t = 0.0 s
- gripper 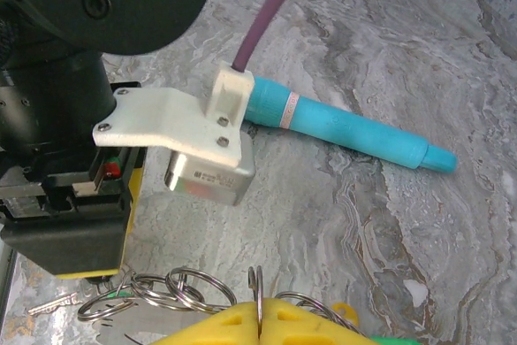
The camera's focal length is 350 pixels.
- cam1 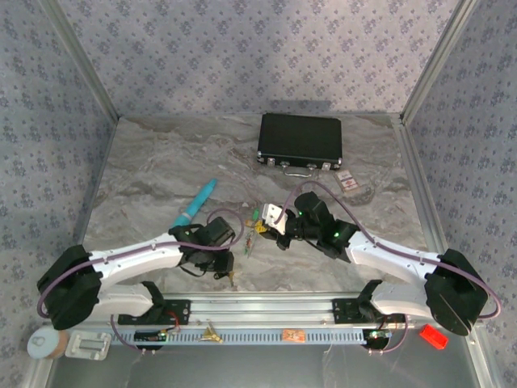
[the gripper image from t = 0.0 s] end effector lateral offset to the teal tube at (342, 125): Right 3 inches.
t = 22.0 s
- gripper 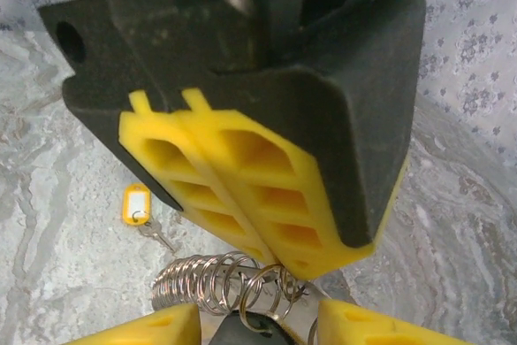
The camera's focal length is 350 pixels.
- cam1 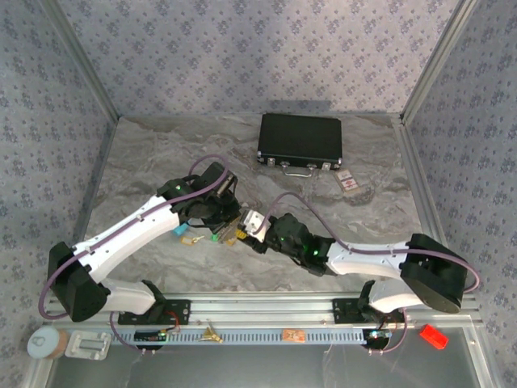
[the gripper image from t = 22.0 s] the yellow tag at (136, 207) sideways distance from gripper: Left 4 inches.
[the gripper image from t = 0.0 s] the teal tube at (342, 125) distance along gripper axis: 10 inches.
